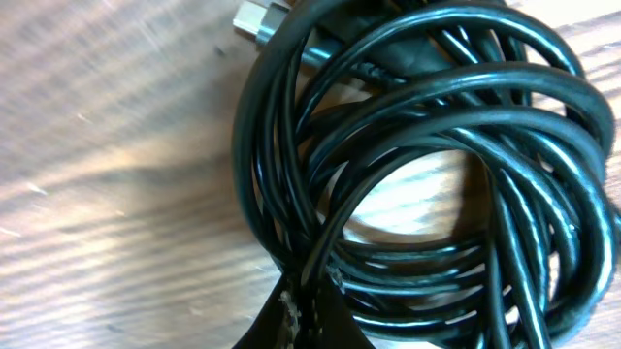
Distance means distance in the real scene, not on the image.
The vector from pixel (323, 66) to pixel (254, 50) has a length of 2.0 cm.
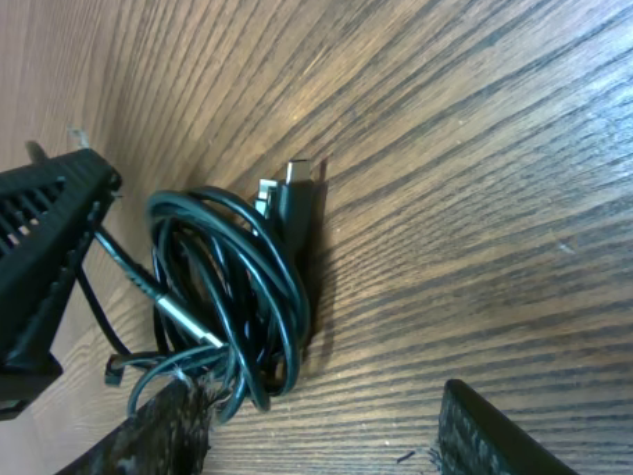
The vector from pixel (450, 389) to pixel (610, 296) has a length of 3.9 cm.
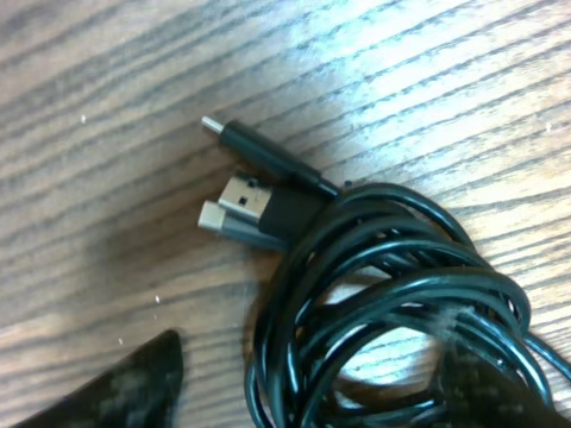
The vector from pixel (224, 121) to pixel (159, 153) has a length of 2.1 cm.
